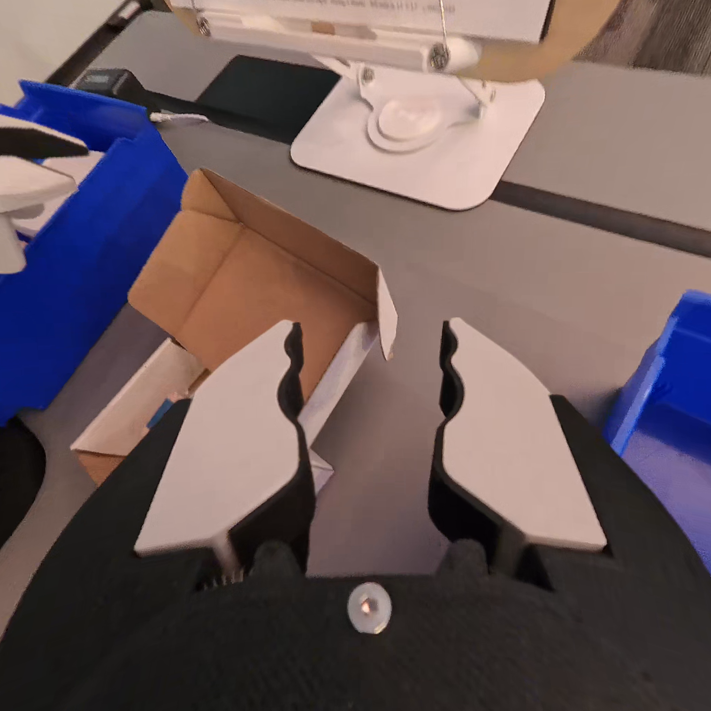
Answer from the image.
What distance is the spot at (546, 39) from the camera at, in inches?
Around 7.0 inches.
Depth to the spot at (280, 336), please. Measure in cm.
I'd estimate 11.9 centimeters.
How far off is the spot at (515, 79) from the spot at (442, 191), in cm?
Approximately 13.3 centimeters.
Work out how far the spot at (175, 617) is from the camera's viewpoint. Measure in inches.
It's roughly 2.0 inches from the lens.
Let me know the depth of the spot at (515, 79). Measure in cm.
About 20.0 centimeters.
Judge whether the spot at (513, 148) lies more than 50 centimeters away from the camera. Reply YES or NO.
NO
